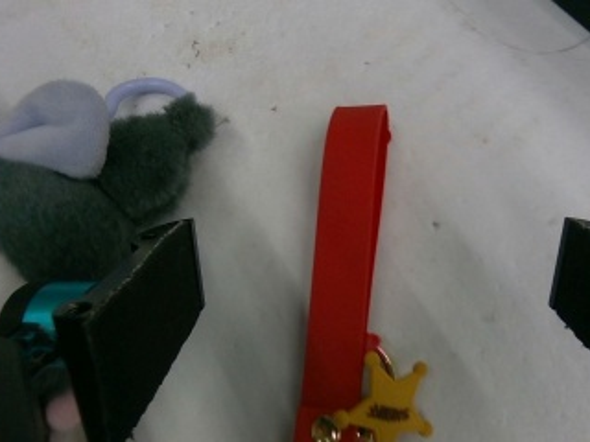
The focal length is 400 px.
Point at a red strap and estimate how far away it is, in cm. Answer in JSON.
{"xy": [358, 135], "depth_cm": 11.9}
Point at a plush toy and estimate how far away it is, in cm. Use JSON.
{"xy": [63, 177], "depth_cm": 9.4}
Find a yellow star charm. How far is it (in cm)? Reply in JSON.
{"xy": [386, 415], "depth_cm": 10.6}
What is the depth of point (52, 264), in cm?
8.4
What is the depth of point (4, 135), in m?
0.10
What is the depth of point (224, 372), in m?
0.12
